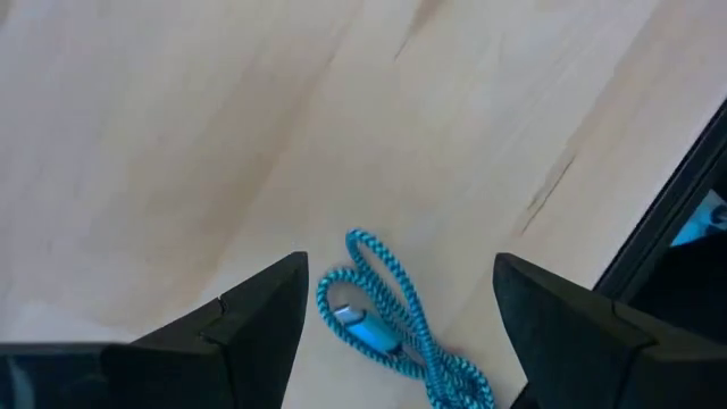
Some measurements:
Subtracting the depth of the surface at <203, 312> from that of the surface at <312, 186> gives 0.062 m.
Subtracting the depth of the surface at <306, 50> from that of the surface at <532, 142> gives 0.032 m.
The distance from the camera to the surface at <163, 208> comes out to 0.117 m.
